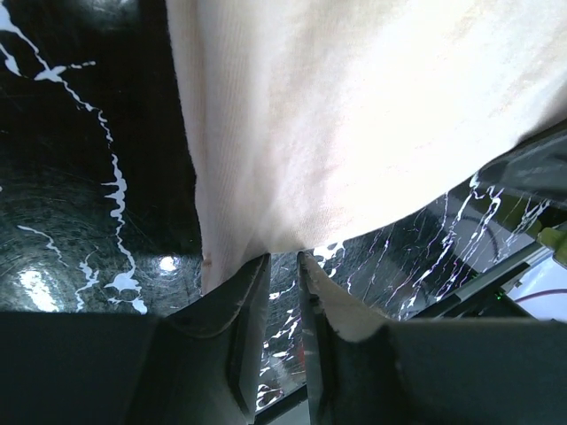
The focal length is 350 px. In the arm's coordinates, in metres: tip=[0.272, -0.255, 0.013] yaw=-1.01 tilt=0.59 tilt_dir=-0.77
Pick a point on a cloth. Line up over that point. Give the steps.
Cloth: pixel (335, 114)
Spot straight below the gripper: (278, 258)
Offset right in the picture ≈ 0.020 m
Offset up in the picture ≈ 0.063 m
Picture right, in the arm's axes = (cos(yaw), sin(yaw)) = (cos(-1.01), sin(-1.01)) = (0.532, -0.847)
Picture up, in the arm's axes = (-sin(yaw), cos(yaw)) = (0.847, 0.532)
Move = offset right × picture right + offset up × picture up = 0.020 × (0.532, -0.847) + 0.063 × (0.847, 0.532) = (0.064, 0.017) m
New position = tip + move = (0.272, -0.255) + (0.064, 0.017) = (0.336, -0.238) m
Length of the move = √(0.064² + 0.017²) = 0.066 m
Lined up before the move (within 0.02 m)? 0.066 ≥ 0.02, so no
